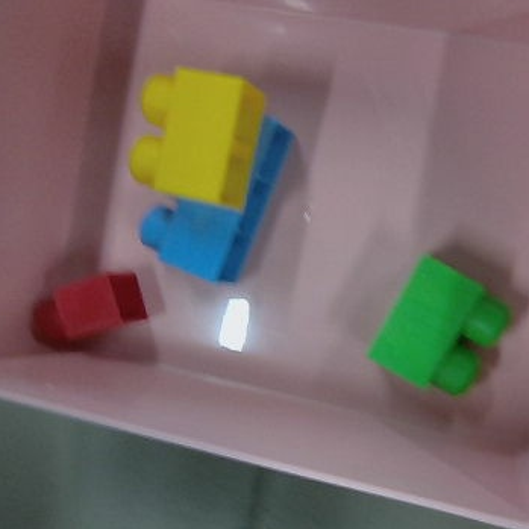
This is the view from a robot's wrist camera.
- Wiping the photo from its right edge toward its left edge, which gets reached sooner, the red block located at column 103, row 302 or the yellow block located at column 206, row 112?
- The yellow block
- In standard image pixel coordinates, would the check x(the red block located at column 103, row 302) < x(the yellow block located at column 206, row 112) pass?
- Yes
